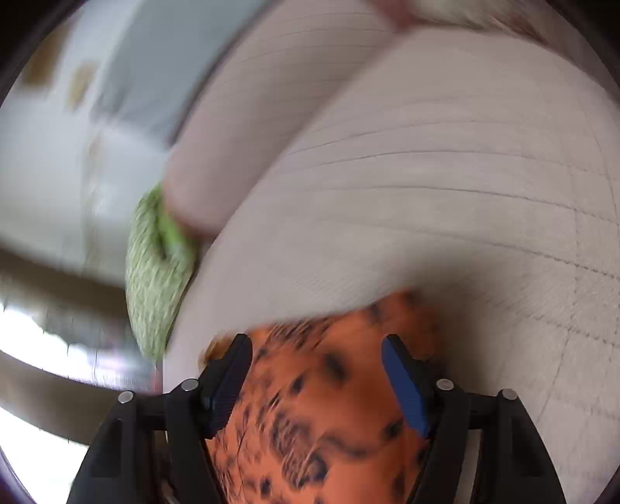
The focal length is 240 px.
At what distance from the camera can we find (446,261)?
12.6cm

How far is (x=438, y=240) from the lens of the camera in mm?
133

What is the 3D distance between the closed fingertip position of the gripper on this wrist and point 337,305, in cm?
6.0

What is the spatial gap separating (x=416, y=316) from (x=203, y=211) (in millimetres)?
553

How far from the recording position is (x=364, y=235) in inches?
7.21

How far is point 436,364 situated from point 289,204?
25.5cm

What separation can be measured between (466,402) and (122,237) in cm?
133.5

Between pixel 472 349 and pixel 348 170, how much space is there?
195mm

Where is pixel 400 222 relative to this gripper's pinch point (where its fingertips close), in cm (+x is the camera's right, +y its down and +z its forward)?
(6.2, -7.0, 3.0)

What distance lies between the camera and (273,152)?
0.432 metres

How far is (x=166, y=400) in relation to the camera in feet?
0.196

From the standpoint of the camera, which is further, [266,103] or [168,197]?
[168,197]

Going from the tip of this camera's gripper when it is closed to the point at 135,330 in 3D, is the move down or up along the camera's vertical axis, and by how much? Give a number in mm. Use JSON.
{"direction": "down", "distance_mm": 165}

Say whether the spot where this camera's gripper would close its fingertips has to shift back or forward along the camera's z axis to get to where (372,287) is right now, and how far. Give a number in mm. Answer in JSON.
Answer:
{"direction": "forward", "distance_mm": 34}

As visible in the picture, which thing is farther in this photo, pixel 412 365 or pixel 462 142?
pixel 462 142

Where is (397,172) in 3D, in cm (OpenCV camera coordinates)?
(6.9, -7.9, 17.3)

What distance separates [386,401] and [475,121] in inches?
7.96

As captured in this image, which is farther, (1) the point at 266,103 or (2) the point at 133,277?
(2) the point at 133,277

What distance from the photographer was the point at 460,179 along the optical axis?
129 mm

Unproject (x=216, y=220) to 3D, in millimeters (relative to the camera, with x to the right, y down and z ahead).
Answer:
(-242, -125, 554)

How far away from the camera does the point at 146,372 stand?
1.038 metres

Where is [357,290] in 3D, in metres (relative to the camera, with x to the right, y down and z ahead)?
(0.033, 0.015, 0.174)

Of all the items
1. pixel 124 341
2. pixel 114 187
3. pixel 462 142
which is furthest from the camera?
pixel 124 341

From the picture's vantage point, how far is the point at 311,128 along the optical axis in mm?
345

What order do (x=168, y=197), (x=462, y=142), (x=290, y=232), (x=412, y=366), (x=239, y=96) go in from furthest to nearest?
(x=168, y=197) → (x=239, y=96) → (x=290, y=232) → (x=462, y=142) → (x=412, y=366)

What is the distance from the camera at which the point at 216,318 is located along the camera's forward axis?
38.6 cm

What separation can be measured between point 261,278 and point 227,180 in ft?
0.995
